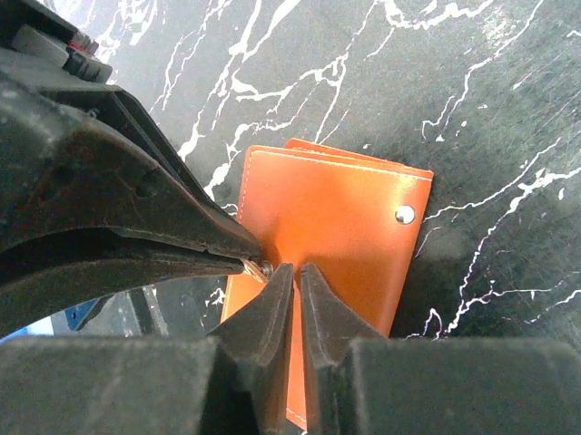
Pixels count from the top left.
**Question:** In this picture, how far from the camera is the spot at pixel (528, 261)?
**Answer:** 117 millimetres

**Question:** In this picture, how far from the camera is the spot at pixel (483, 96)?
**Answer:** 127 millimetres

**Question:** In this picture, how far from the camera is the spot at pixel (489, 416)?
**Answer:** 29 millimetres

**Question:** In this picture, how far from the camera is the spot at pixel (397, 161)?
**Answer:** 146 millimetres

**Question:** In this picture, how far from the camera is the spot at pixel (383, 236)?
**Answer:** 142 millimetres

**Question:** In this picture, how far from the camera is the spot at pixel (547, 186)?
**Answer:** 114 millimetres

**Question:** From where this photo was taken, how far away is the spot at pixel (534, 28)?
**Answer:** 118 millimetres

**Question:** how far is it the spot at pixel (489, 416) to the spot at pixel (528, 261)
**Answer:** 105 millimetres

